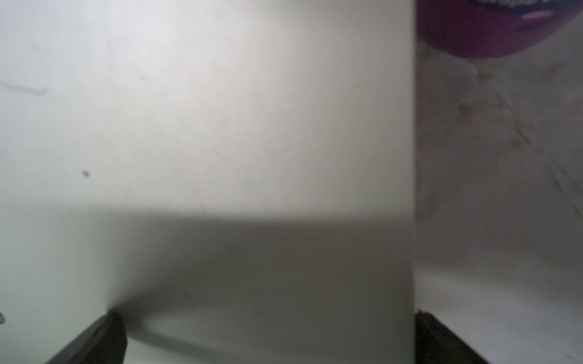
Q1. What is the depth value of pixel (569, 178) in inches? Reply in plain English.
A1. 5.2 inches from the camera.

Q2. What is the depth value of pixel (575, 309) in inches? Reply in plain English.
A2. 5.3 inches from the camera.

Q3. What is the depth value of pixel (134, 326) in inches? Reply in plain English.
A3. 3.7 inches from the camera.

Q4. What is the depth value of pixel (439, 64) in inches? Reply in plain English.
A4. 5.5 inches from the camera.

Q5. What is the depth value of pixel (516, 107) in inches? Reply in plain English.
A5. 5.3 inches from the camera.

